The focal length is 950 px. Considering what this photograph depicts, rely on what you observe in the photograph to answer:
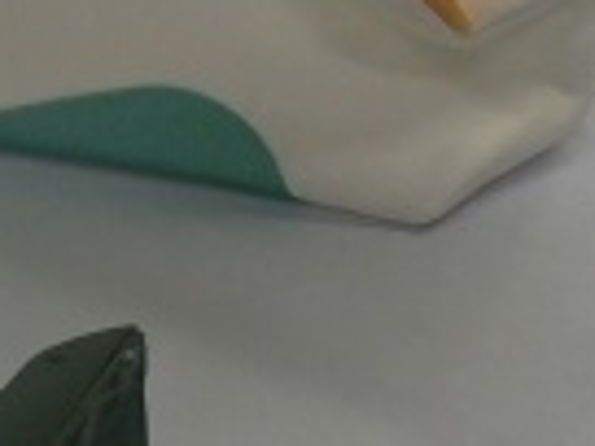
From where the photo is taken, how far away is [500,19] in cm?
15.7

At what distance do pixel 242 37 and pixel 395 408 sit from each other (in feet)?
0.23

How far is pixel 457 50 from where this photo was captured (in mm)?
159

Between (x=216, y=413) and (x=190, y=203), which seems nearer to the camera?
(x=216, y=413)

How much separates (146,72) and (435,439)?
0.08 metres

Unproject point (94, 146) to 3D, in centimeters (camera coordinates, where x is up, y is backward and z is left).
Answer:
(1.4, -18.4, 3.8)

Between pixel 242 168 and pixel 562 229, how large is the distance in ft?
0.19

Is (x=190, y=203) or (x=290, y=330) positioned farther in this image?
(x=190, y=203)

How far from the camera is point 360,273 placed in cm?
16.9

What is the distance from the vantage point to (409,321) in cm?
16.1

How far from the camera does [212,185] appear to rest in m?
0.18

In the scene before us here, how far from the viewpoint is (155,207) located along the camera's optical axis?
184 millimetres

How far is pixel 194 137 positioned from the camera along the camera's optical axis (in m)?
0.18

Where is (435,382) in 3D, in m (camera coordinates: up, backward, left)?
(-0.026, -0.153, -0.023)

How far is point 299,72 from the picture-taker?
16.9 centimetres

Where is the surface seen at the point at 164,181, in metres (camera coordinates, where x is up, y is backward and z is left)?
(0.008, -0.188, 0.025)

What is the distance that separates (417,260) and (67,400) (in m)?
0.10

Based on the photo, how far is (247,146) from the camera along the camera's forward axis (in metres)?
0.17

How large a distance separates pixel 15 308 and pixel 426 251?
0.07 meters

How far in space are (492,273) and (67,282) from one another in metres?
0.08
